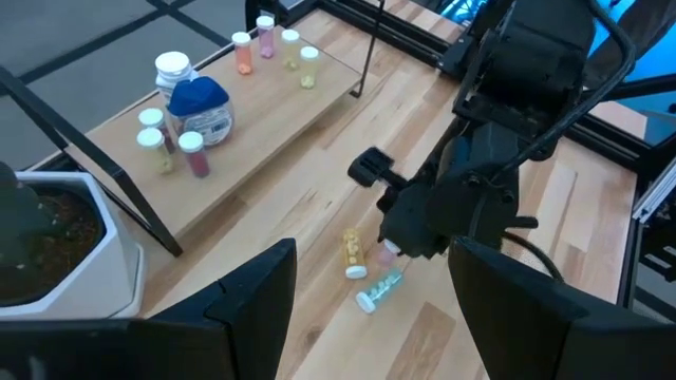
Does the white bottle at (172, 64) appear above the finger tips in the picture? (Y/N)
Y.
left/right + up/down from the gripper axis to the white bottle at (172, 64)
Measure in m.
The in-plane displacement from the gripper axis to the white bottle at (172, 64) amounts to 0.221 m left and 0.061 m up.
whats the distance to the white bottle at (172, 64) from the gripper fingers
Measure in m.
0.421 m.
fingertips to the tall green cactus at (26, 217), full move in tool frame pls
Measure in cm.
It's 24.9 cm left, 5.0 cm down and 13.8 cm forward in the gripper's frame.
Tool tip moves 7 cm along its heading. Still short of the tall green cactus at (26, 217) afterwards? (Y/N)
Y
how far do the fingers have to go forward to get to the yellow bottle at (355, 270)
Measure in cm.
It's 27.3 cm.
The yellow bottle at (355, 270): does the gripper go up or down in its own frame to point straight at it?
For pointing at the yellow bottle at (355, 270), the required vertical shift in gripper coordinates is down.
